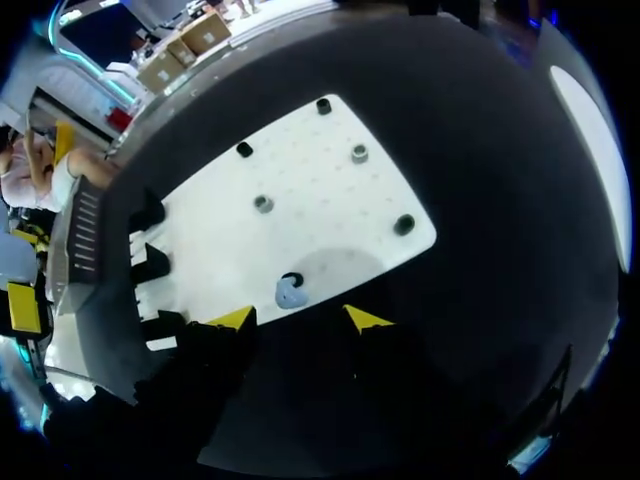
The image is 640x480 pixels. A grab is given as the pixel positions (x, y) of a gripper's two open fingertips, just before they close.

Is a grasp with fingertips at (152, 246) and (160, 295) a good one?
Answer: Yes

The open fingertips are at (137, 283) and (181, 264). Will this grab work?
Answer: Yes

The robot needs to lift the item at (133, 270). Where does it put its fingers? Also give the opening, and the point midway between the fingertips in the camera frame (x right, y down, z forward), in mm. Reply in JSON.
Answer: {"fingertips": [[151, 242], [159, 301]], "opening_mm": 64, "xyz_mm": [-154, 38, 171]}

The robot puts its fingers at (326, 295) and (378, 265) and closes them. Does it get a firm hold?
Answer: No

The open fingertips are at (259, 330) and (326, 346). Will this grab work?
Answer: No

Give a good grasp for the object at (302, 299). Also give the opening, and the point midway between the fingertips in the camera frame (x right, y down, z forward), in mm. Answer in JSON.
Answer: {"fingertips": [[273, 298], [322, 277]], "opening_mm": 35, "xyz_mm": [-6, 34, 128]}

